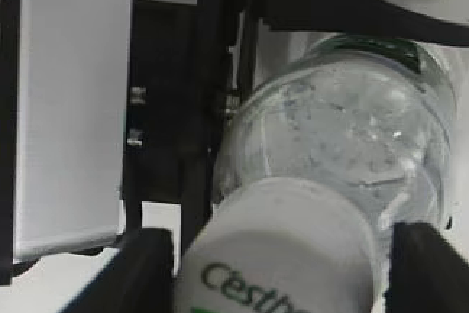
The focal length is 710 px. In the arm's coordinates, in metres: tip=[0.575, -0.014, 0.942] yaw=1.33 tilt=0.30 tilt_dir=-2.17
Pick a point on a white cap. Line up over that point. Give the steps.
White cap: at (277, 286)
Where the gripper would land: (284, 277)
Offset right in the picture ≈ 0.003 m
Offset up in the picture ≈ 0.008 m
Picture right, in the arm's axes = (cos(yaw), sin(yaw)) = (cos(1.33), sin(1.33)) = (0.238, 0.971)
Picture up, in the arm's axes = (-sin(yaw), cos(yaw)) = (-0.971, 0.238)
Move = offset right · picture right + offset up · picture up = 0.003 · (0.238, 0.971) + 0.008 · (-0.971, 0.238) = (-0.007, 0.005) m
Target = tip + move = (0.575, -0.014) + (-0.007, 0.005) = (0.568, -0.009) m
Length of the move = √((-0.007)² + 0.005²) = 0.009 m
Lined up to begin with (within 0.02 m)? 0.009 < 0.02, so yes
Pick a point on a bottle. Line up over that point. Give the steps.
Bottle: at (335, 155)
Where the gripper would land: (284, 277)
Offset right in the picture ≈ 0.001 m
Offset up in the picture ≈ 0.011 m
Picture right, in the arm's axes = (cos(yaw), sin(yaw)) = (cos(1.33), sin(1.33)) = (0.238, 0.971)
Picture up, in the arm's axes = (-sin(yaw), cos(yaw)) = (-0.971, 0.238)
Move = offset right · picture right + offset up · picture up = 0.001 · (0.238, 0.971) + 0.011 · (-0.971, 0.238) = (-0.010, 0.004) m
Target = tip + move = (0.575, -0.014) + (-0.010, 0.004) = (0.565, -0.010) m
Length of the move = √((-0.010)² + 0.004²) = 0.011 m
Lined up to begin with (within 0.02 m)? 0.011 < 0.02, so yes
